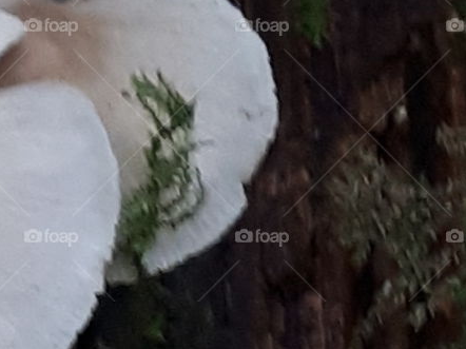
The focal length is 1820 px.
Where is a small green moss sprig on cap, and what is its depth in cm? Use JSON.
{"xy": [161, 170], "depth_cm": 17.0}
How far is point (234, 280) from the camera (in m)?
0.19
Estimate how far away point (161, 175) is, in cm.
17.0
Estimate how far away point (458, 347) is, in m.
0.18
